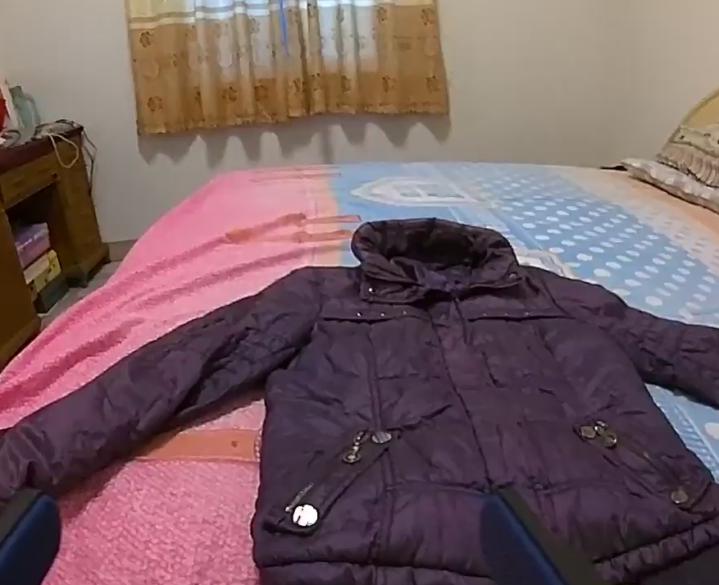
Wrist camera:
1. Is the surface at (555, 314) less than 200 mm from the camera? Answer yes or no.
No
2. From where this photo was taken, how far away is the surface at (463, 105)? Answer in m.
It's roughly 2.309 m from the lens.
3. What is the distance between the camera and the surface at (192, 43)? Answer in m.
Maybe 2.049 m.
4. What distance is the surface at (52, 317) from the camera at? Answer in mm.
Roughly 1869 mm.
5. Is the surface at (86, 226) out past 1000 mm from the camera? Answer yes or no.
Yes
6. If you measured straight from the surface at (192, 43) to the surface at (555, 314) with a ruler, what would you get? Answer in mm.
I'd say 2123 mm.
